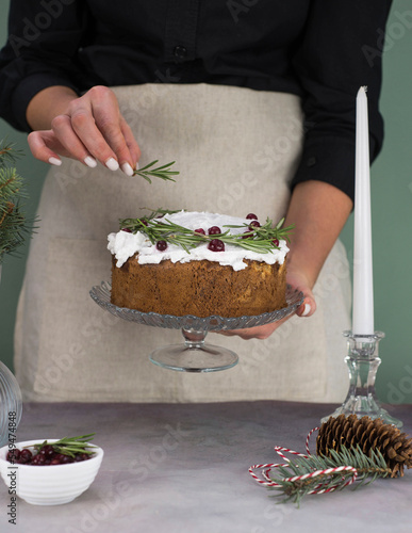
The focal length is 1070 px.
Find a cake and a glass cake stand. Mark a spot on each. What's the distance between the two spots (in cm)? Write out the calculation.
Cake: at (199, 264), depth ≈ 108.5 cm
Glass cake stand: at (193, 333), depth ≈ 115.8 cm
Difference in the image plane ≈ 7.4 cm
Depth difference = 115.8 - 108.5 = 7.3 cm
Total distance = sqrt(difference in the image plane^2 + depth difference^2) = sqrt(7.4^2 + 7.3^2) = 10.4 cm
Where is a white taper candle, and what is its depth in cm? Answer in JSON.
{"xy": [363, 226], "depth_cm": 101.9}
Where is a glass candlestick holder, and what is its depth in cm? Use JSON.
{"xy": [363, 380], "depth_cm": 104.0}
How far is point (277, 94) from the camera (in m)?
1.410
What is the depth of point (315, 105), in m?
1.419
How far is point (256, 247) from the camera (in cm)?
108.4
